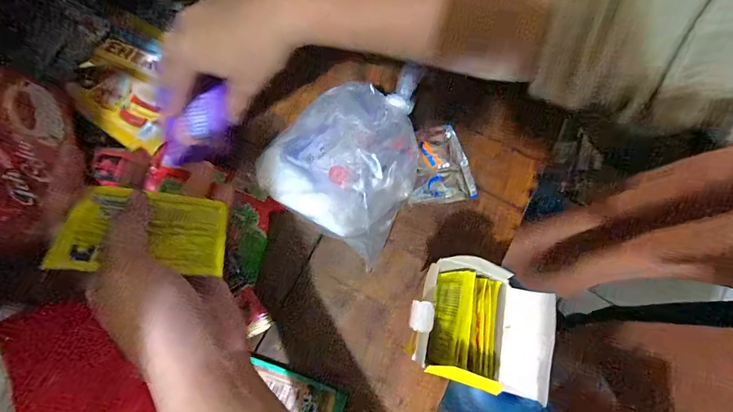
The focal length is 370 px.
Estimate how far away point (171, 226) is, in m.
0.205
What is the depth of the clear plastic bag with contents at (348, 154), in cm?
30.3
